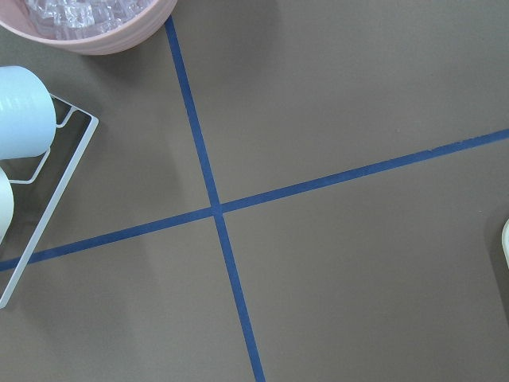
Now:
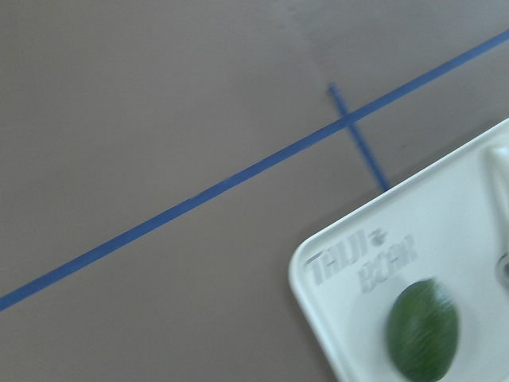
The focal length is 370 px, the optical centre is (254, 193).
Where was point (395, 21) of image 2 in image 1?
out of view
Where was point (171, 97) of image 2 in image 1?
[501, 52]
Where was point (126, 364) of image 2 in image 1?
[431, 246]
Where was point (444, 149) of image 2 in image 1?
out of view
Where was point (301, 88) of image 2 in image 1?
out of view
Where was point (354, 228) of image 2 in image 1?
out of view
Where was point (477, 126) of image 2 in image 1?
out of view
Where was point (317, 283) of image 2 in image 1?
out of view
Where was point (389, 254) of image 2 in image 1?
out of view
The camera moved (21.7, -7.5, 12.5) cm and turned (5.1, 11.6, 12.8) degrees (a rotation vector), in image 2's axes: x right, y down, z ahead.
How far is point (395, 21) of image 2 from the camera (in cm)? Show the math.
In image 1: out of view, so can't triangulate
Depth by eye ≈ 37.6 cm
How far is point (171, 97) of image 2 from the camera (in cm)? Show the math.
In image 1: (501, 52)
Lens distortion: small
Corrected for the turn = (501, 52) rotated by (-5.1, -11.6, -12.8) degrees = (371, 63)
Parallax in x = 371 - 171 = 200 px
Pixels from centre = 371 - 254 = 117 px
Depth = (focal length · move right - pixels from centre · move ahead) / parallax = (370 · 21.7 - 117 · 12.5) / 200 = (8029 - 1462.5) / 200 = 6566.5 / 200 = 32.8 cm
